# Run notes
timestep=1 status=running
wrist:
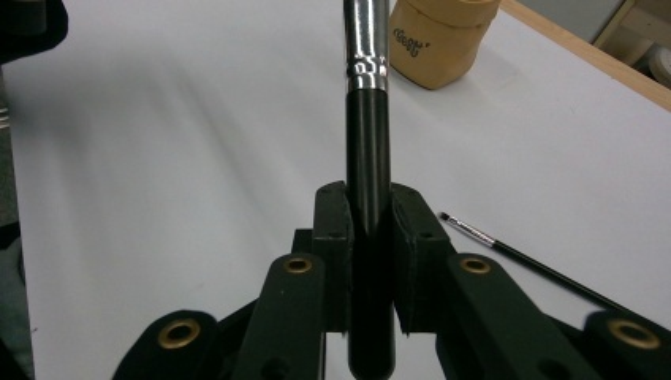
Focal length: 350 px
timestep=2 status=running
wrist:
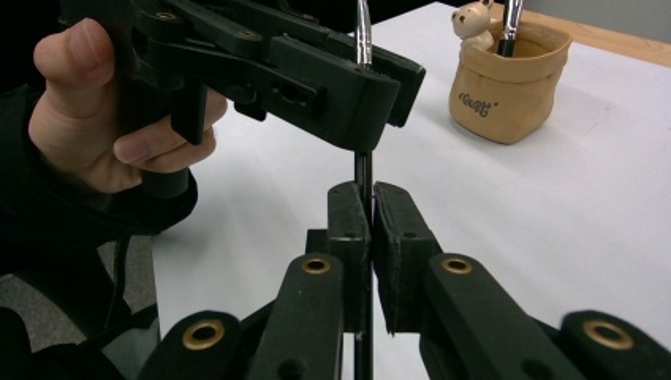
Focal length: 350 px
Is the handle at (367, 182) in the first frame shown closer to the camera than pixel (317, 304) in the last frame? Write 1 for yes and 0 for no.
0
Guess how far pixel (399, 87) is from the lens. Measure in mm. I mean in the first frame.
300 mm.
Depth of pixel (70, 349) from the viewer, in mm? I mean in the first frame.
153 mm.
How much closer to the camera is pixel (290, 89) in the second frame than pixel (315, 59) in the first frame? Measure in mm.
206 mm.
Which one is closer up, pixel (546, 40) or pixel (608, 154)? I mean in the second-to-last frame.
Pixel (608, 154).
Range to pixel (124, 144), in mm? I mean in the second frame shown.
168 mm.
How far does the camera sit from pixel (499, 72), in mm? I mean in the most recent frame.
255 mm.
